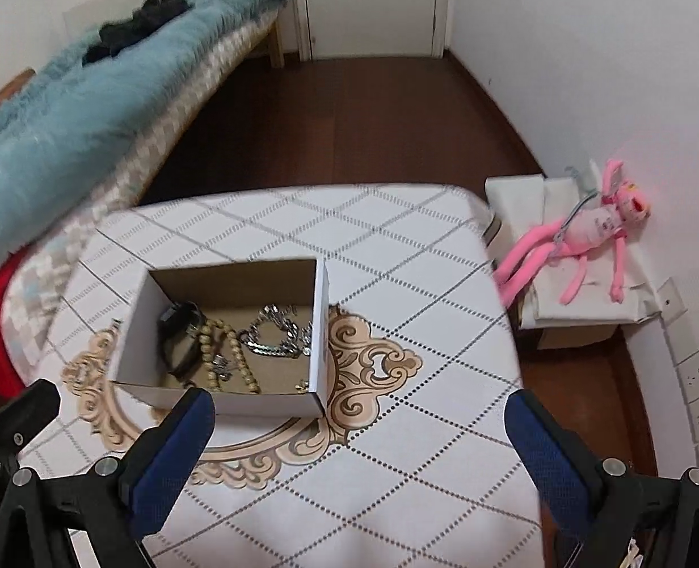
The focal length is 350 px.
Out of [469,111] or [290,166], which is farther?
[469,111]

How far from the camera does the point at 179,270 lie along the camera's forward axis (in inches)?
11.84

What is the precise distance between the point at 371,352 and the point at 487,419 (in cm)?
12.3

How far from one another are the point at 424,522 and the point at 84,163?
2.218ft

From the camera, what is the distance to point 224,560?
0.210 m

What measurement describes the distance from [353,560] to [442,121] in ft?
5.123

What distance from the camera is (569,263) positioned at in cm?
68.5

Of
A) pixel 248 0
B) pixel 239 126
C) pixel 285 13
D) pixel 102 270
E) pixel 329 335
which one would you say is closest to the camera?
pixel 329 335

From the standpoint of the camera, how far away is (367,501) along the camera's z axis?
0.791 feet

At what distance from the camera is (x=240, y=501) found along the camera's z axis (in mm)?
242

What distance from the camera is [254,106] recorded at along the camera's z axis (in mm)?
1545

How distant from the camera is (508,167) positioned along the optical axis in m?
1.199

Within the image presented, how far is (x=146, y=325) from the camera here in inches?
11.51

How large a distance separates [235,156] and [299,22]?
118.2 cm

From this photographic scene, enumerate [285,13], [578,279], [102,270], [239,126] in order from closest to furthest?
[102,270] < [578,279] < [239,126] < [285,13]

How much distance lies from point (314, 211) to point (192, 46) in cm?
78.0

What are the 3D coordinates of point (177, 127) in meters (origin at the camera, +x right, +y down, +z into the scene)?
(-0.407, -0.370, 0.697)

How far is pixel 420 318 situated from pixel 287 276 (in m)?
0.134

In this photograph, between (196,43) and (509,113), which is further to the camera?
(509,113)

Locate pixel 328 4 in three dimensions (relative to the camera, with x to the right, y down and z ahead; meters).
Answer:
(-0.142, -1.687, 1.613)

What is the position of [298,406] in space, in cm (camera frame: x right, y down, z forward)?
(-3.9, 9.3, 25.4)

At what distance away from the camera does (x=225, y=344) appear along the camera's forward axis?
32.8 cm

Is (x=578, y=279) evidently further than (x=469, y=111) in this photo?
No
